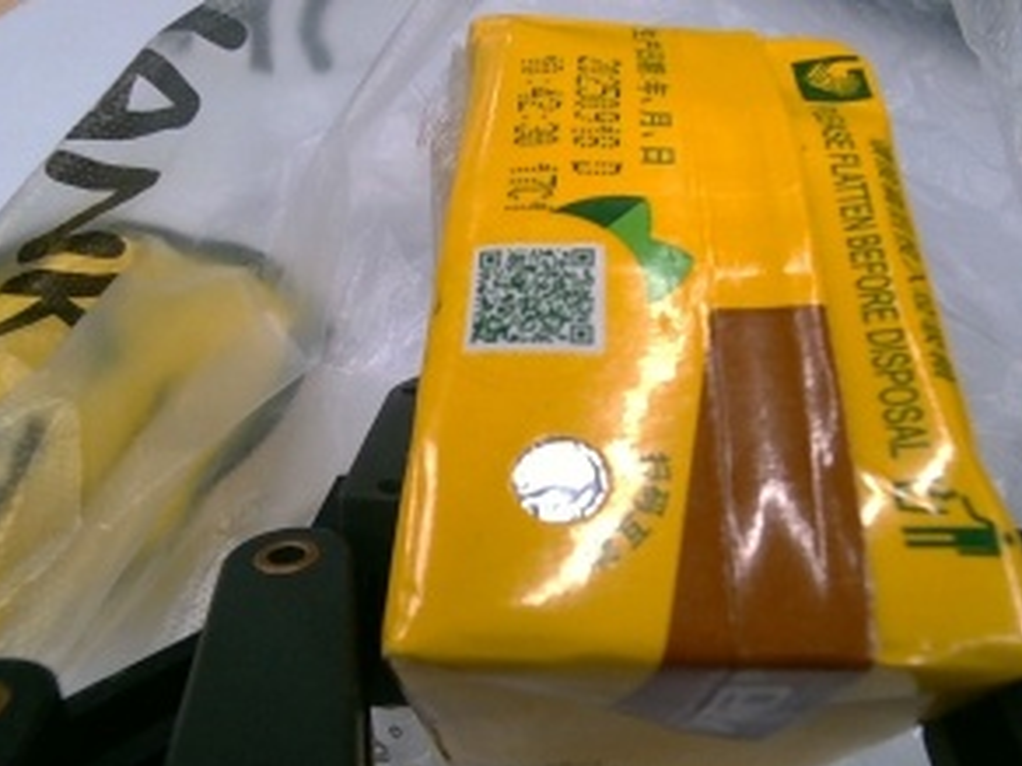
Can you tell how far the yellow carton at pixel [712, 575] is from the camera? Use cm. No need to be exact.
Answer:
Roughly 6 cm
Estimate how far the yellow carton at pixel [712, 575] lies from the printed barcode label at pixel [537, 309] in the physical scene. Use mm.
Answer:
Roughly 29 mm
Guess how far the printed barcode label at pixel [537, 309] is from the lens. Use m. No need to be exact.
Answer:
Roughly 0.07 m
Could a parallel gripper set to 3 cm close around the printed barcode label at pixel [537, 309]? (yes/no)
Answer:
Yes
